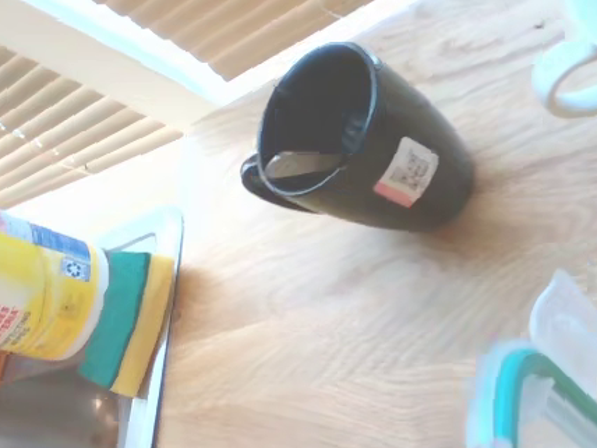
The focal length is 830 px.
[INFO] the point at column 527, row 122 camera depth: 44 cm
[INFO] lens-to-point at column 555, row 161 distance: 42 cm
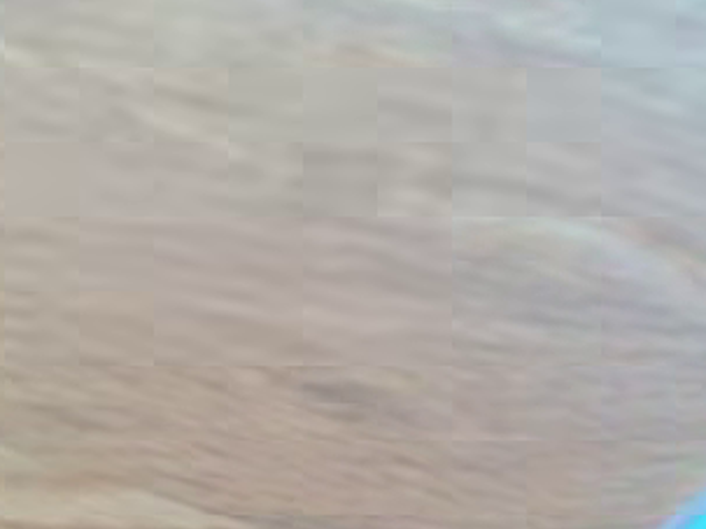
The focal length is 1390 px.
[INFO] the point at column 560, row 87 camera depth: 22 cm
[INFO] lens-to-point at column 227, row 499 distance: 21 cm
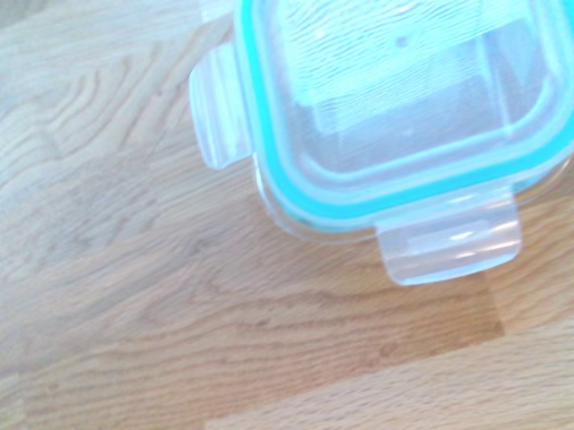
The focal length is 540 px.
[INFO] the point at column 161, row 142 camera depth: 30 cm
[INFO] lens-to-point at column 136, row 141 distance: 30 cm
